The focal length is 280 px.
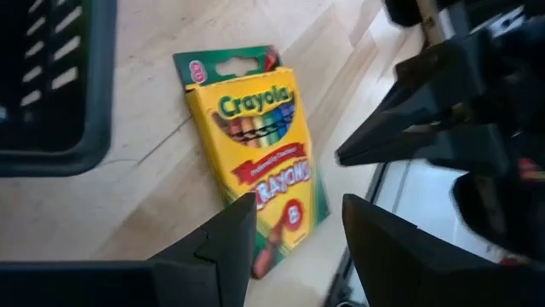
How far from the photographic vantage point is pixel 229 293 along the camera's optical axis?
6.9 cm

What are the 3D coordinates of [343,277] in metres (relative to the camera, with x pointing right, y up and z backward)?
(0.051, -0.090, -0.204)

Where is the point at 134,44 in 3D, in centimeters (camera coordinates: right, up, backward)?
(-5.7, 4.5, -11.1)

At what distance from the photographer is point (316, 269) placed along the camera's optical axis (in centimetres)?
18.5

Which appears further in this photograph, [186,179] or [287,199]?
[287,199]

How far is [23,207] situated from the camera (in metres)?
0.084

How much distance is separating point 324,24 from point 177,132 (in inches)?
6.05

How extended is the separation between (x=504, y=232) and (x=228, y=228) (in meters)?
0.179

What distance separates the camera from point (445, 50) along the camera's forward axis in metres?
0.137

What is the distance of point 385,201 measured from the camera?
26.5 centimetres

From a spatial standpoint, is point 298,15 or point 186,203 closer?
point 186,203

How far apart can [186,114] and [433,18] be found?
143mm

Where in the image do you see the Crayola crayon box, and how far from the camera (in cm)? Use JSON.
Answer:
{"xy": [260, 148], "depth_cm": 14.2}

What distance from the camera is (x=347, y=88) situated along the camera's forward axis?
9.18 inches

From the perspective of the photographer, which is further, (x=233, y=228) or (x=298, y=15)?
(x=298, y=15)

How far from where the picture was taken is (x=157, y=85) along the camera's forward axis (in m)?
0.117

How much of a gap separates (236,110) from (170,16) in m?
0.051

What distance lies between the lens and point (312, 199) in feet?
0.556
